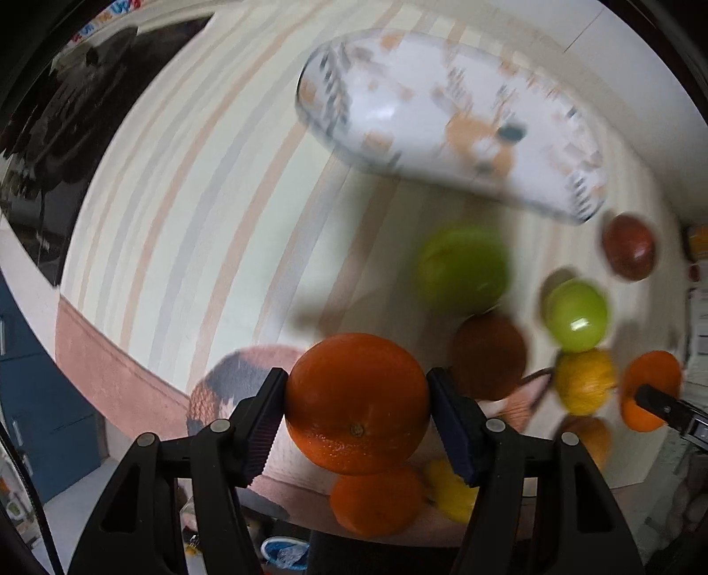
**Question:** Find the distance between the white patterned tray near (447, 119) and the camera.
Options: 3.2 inches | 6.7 inches
**Answer:** 6.7 inches

**Question:** need distance the green apple near (463, 268) to the brownish-red fruit near (489, 356)
Options: 1.4 inches | 2.0 inches
**Answer:** 2.0 inches

**Question:** is the yellow fruit near (449, 489) closer than 2.6 inches to the camera
Options: No | Yes
**Answer:** No

**Question:** camera to the cream cloth near (186, 212) distance pls
Options: 6.7 inches | 3.3 inches
**Answer:** 6.7 inches

**Question:** Report the depth value at the brownish-red fruit near (489, 356).
Options: 11.4 inches | 24.5 inches | 52.7 inches | 5.3 inches
**Answer:** 5.3 inches

**Question:** I need to know which is nearer the camera, the green apple near (463, 268) or pixel (356, 133).
Options: pixel (356, 133) | the green apple near (463, 268)
**Answer:** the green apple near (463, 268)

